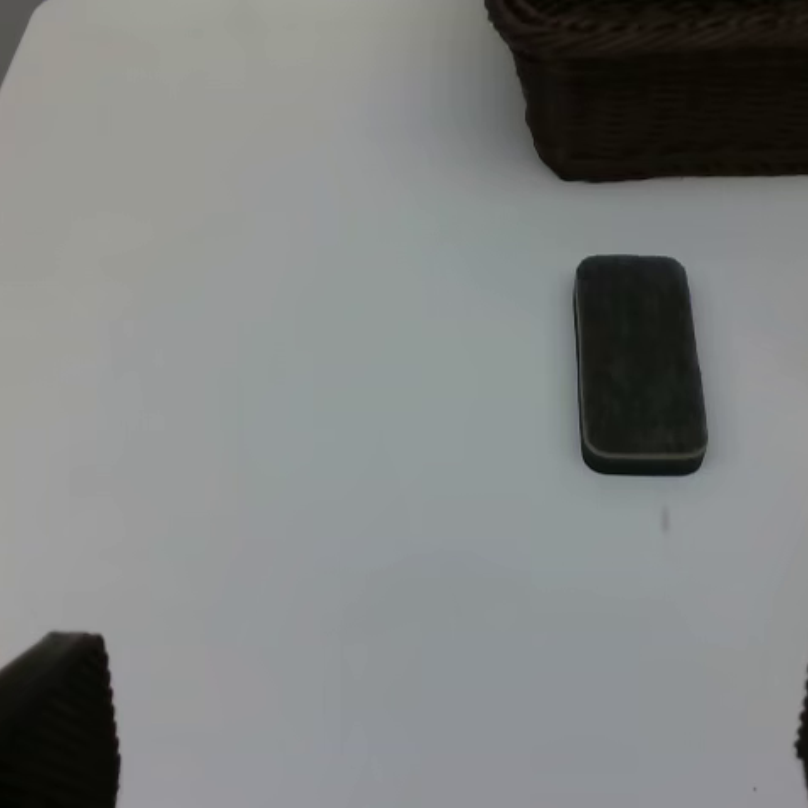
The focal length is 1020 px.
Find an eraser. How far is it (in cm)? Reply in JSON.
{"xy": [641, 361], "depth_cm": 43.9}
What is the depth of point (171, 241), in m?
0.507
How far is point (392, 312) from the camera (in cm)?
47.8
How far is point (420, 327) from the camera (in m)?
0.473
